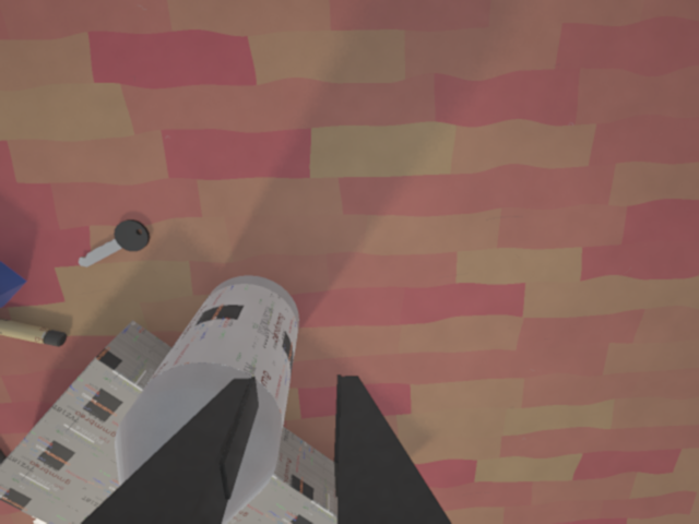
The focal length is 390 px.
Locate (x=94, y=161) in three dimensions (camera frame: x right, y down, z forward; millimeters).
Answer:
(-157, -62, 242)

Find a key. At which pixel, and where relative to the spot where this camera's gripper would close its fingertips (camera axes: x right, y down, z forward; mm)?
(122,240), offset (-131, -53, 134)

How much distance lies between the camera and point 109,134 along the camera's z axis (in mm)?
237

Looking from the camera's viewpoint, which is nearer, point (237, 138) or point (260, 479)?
point (260, 479)

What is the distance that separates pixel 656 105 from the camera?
245 millimetres

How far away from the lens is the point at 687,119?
0.25 meters

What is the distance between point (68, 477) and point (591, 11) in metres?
0.44

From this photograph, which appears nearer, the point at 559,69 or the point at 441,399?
the point at 559,69

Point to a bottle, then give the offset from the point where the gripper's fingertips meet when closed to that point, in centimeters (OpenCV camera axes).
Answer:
(205, 364), offset (-4.7, 0.5, 5.0)

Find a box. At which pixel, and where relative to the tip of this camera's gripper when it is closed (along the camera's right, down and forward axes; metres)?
(84,453), offset (-0.157, 0.085, 0.135)

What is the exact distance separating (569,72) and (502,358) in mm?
200

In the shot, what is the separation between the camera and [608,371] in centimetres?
31.1

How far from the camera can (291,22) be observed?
0.22 m

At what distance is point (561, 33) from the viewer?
0.753 ft

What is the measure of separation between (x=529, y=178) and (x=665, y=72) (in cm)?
9.8

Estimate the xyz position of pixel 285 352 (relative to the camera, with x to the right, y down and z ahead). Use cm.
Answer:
(-3.6, 5.0, 22.0)

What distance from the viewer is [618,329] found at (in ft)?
0.98

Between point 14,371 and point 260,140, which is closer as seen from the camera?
point 260,140

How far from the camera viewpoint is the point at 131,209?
0.828 ft
